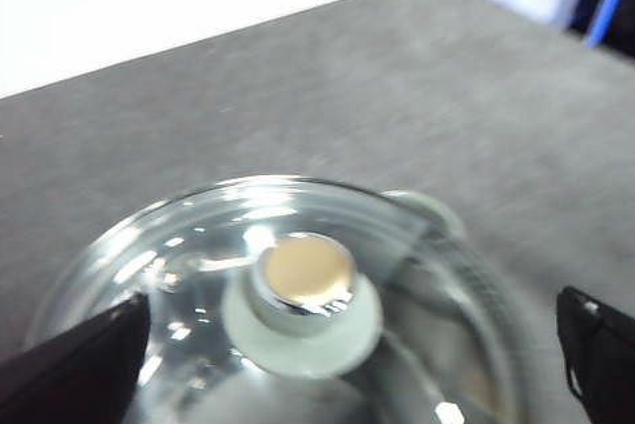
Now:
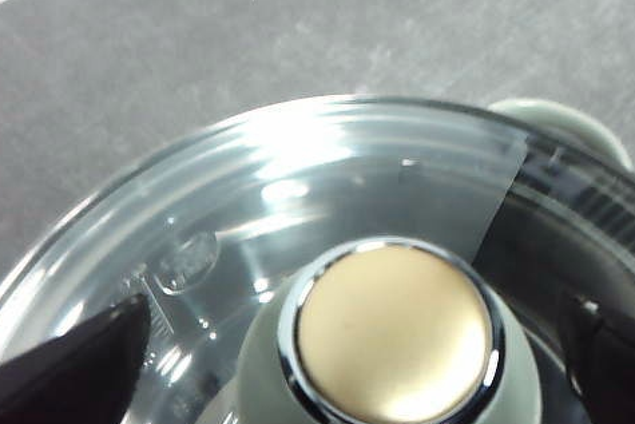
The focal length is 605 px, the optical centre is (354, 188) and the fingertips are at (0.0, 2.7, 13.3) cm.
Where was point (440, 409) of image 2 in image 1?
[326, 301]
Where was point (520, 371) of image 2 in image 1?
[366, 302]
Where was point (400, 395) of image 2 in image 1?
[309, 294]
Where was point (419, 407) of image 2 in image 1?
[317, 299]
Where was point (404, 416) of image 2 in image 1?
[310, 302]
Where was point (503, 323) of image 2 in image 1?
[360, 279]
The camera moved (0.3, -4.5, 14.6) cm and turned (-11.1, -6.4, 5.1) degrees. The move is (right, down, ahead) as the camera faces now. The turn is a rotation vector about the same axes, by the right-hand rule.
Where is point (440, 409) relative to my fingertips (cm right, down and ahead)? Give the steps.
In image 1: (326, 301)
Lens distortion: small
Without the rotation = (326, 301) rotated by (11.1, 6.4, -5.1) degrees = (399, 182)
Parallax in y = 182 - 409 = -227 px
Pixels from centre = 182 - 188 = -6 px
Depth = (focal length * move down - pixels from centre * move ahead) / parallax = (605 * (-4.5) - (-6) * 14.6) / (-227) = (-2722.5 - (-87.6)) / (-227) = -2634.9 / (-227) = 11.6 cm
Right of the camera = (x - centre x) * depth / focal length = (440 - 354) * 11.6 / 605 = 1.6 cm
Down from the camera = (y - centre y) * depth / focal length = (409 - 188) * 11.6 / 605 = 4.2 cm
Offset = (right, down, depth) - fingertips = (1.6, 4.2, 11.6) - (0.0, 2.7, 13.3) = (1.6, 1.5, -1.7) cm
Would the fingertips close on that exact spot? yes
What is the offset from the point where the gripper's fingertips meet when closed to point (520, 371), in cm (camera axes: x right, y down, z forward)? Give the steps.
In image 1: (366, 302)
Lens distortion: small
Without the rotation = (366, 302) rotated by (11.1, 6.4, -5.1) degrees = (438, 179)
Parallax in y = 179 - 371 = -192 px
Pixels from centre = 179 - 188 = -9 px
Depth = (focal length * move down - pixels from centre * move ahead) / parallax = (605 * (-4.5) - (-9) * 14.6) / (-192) = (-2722.5 - (-131.4)) / (-192) = -2591.1 / (-192) = 13.5 cm
Right of the camera = (x - centre x) * depth / focal length = (520 - 354) * 13.5 / 605 = 3.7 cm
Down from the camera = (y - centre y) * depth / focal length = (371 - 188) * 13.5 / 605 = 4.1 cm
Offset = (right, down, depth) - fingertips = (3.7, 4.1, 13.5) - (0.0, 2.7, 13.3) = (3.7, 1.4, 0.2) cm
Would the fingertips close on that exact spot? maybe
